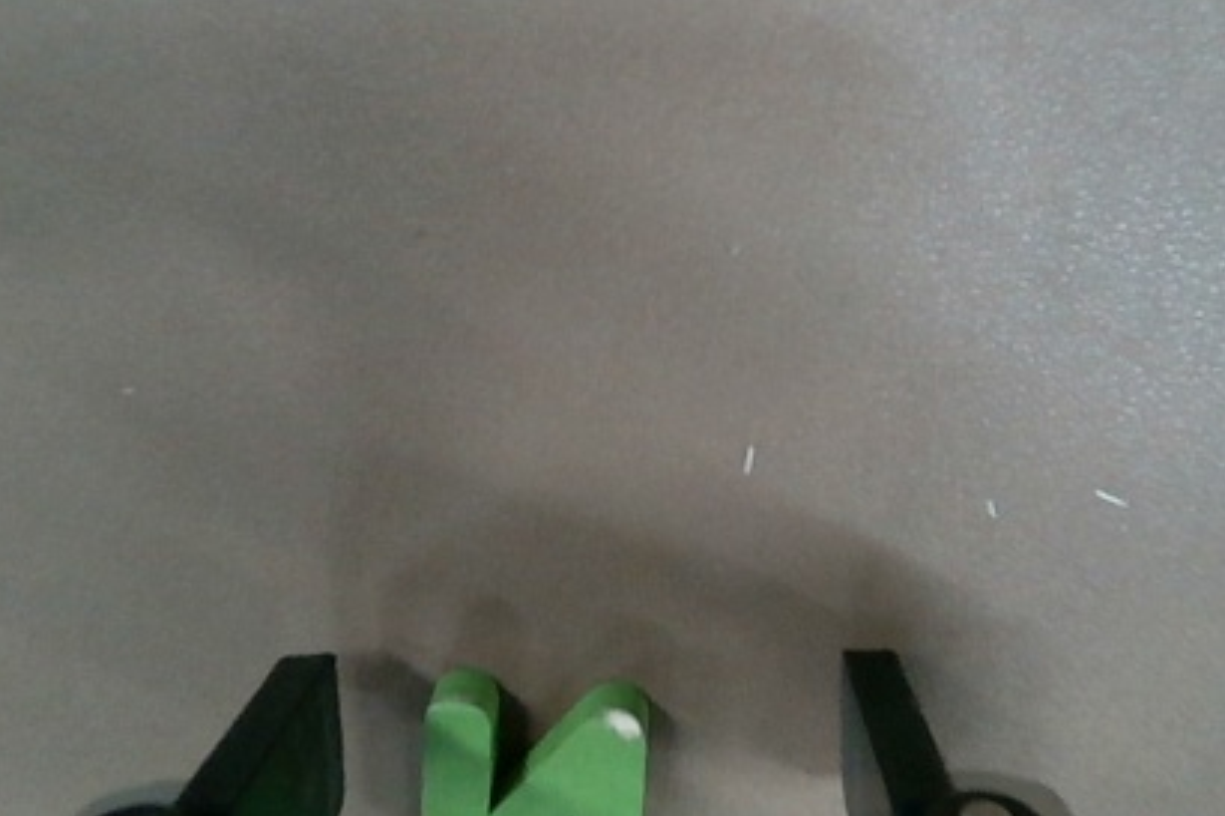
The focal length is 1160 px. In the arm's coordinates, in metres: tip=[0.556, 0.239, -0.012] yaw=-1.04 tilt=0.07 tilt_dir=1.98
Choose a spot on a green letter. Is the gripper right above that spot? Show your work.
Green letter: pixel (581, 781)
Where the gripper would land: (588, 697)
Offset right in the picture ≈ 0.001 m
Offset up in the picture ≈ -0.004 m
Picture right, in the arm's axes = (cos(yaw), sin(yaw)) = (cos(-1.04), sin(-1.04)) = (0.506, -0.862)
Picture up, in the arm's axes = (-sin(yaw), cos(yaw)) = (0.862, 0.506)
Move = offset right × picture right + offset up × picture up = 0.001 × (0.506, -0.862) + (-0.004) × (0.862, 0.506) = (-0.003, -0.003) m
Goal = tip + move = (0.556, 0.239) + (-0.003, -0.003) = (0.553, 0.236) m
Length of the move = √((-0.003)² + (-0.003)²) = 0.004 m
Lined up (within 0.02 m)? 0.004 < 0.02, so yes
